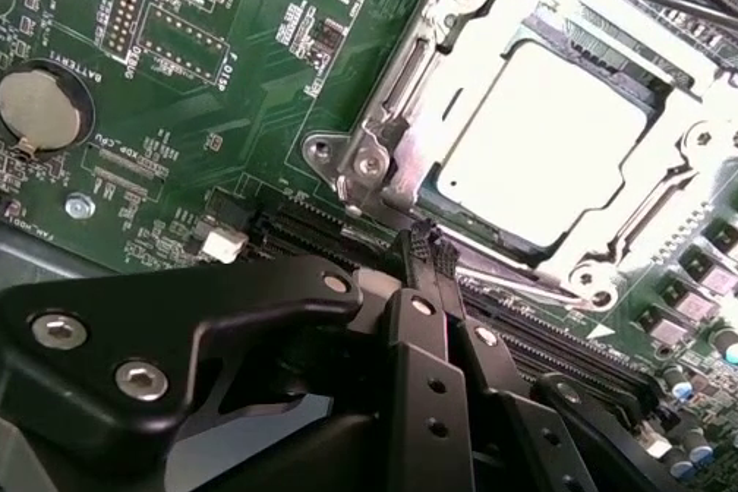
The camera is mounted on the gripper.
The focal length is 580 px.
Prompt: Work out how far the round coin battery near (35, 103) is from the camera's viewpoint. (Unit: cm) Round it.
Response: 14cm, roughly.

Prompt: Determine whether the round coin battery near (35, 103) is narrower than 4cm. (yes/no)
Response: yes

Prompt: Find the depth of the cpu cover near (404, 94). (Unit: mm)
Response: Roughly 138mm.

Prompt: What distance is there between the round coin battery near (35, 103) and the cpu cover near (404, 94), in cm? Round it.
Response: I get 9cm.

